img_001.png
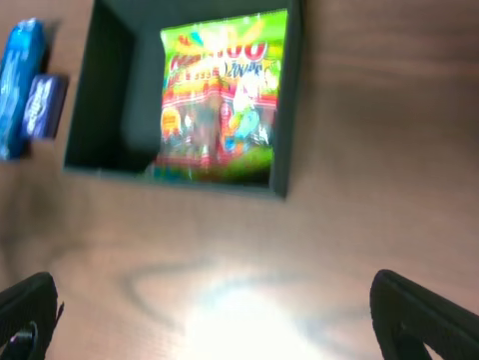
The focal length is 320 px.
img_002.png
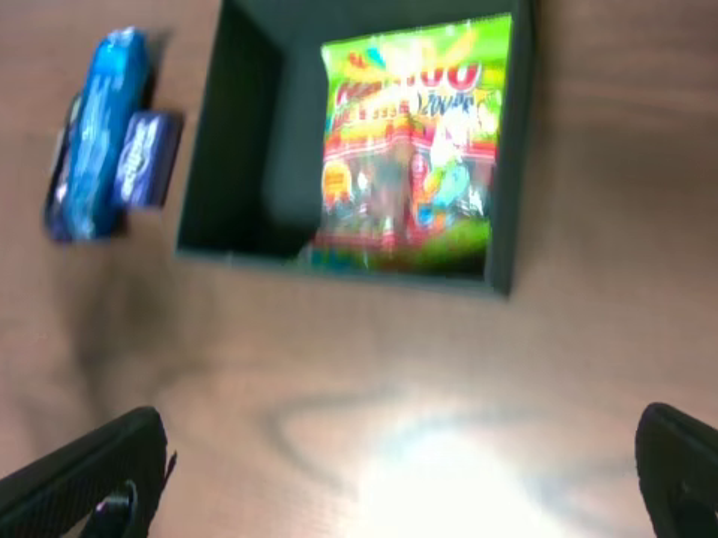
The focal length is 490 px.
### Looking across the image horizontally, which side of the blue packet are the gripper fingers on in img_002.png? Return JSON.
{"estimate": "right"}

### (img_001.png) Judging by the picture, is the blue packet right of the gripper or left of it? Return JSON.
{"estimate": "left"}

